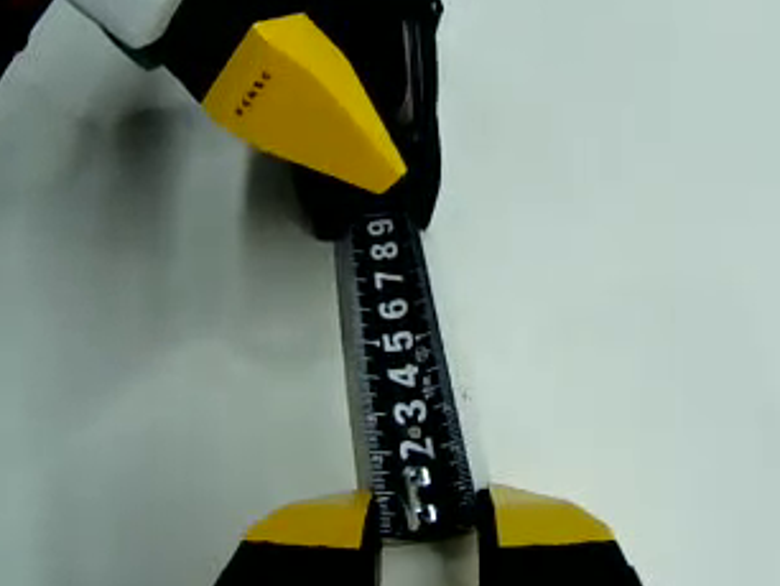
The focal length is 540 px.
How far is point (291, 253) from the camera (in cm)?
17.1
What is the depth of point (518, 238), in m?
0.172
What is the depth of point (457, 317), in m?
0.156
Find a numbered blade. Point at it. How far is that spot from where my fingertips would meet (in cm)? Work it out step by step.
Where the fingertips would meet: at (427, 484), depth ≈ 12.5 cm
Numbered blade: at (404, 408), depth ≈ 12.6 cm
Ahead = object depth − fingertip depth = 12.6 − 12.5 = 0.1 cm
Right of the fingertips ≈ -0.6 cm
Down from the fingertips ≈ -2.0 cm
Total distance = √(ahead² + right² + down²) = √(0.1² + (-0.6)² + (-2.0)²) = 2.1 cm
